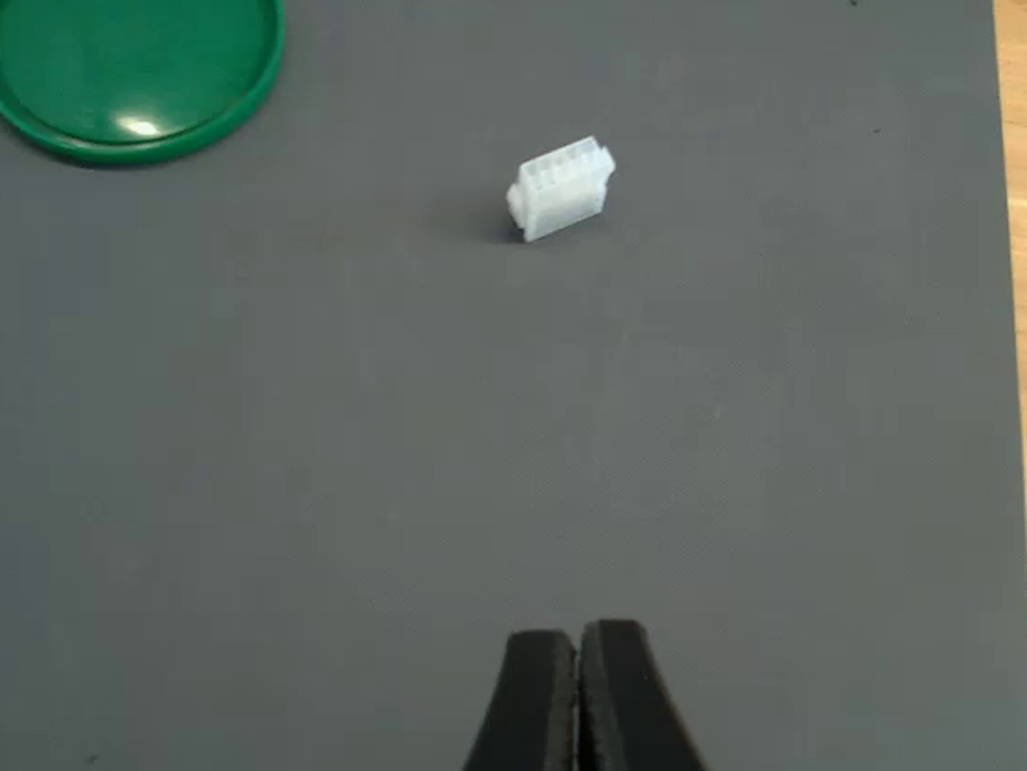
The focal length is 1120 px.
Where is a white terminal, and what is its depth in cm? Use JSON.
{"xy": [561, 189], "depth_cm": 31.4}
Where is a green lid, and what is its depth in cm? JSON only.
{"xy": [118, 63], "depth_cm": 33.6}
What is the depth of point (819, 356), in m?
0.316
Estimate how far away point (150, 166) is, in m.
0.326
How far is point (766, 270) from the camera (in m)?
0.327
